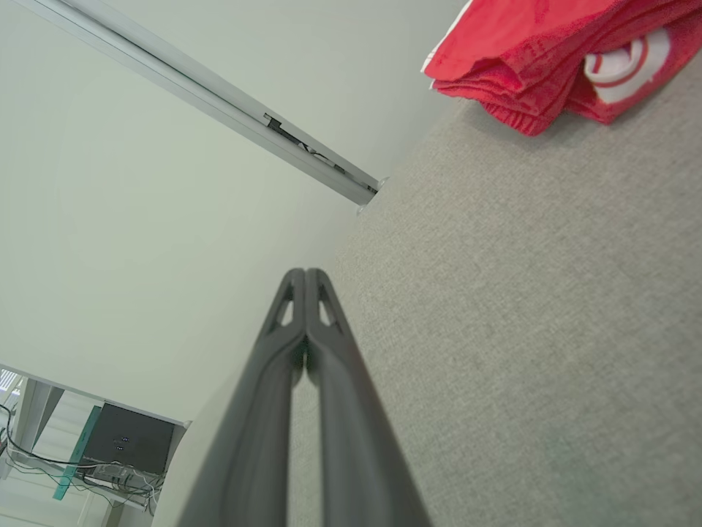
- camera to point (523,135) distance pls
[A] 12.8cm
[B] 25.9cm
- [B]
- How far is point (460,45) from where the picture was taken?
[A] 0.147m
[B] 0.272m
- [B]
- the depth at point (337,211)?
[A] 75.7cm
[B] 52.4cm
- [A]
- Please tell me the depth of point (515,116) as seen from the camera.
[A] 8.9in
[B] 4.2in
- [A]
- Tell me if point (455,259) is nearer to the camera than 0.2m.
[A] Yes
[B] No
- [B]
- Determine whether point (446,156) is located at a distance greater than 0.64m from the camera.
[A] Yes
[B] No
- [B]
